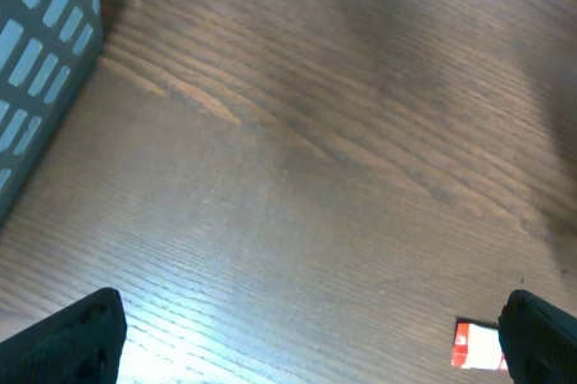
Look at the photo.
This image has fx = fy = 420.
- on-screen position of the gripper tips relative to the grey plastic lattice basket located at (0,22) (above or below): below
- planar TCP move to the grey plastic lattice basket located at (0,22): left: 14 cm, then up: 5 cm
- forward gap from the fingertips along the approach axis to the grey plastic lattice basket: 13 cm
